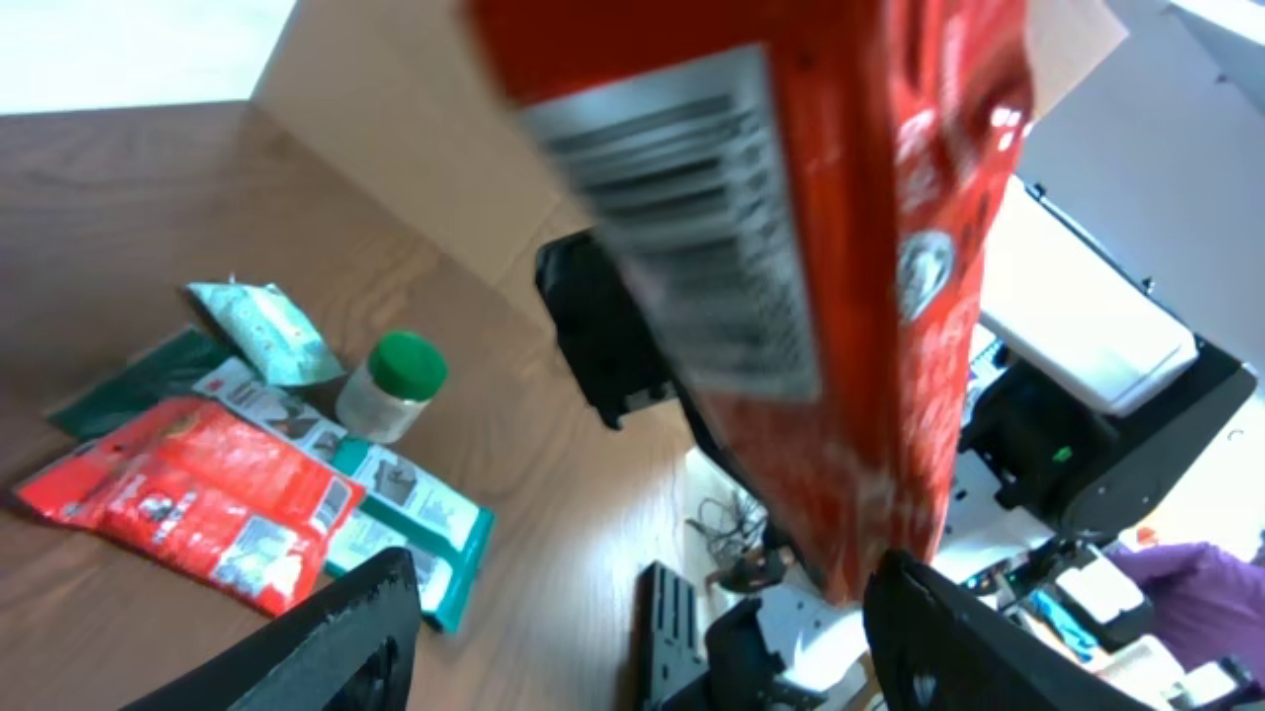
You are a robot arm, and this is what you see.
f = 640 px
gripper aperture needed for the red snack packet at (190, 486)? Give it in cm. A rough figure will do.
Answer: 10 cm.
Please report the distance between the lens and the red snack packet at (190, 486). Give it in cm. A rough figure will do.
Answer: 39 cm.
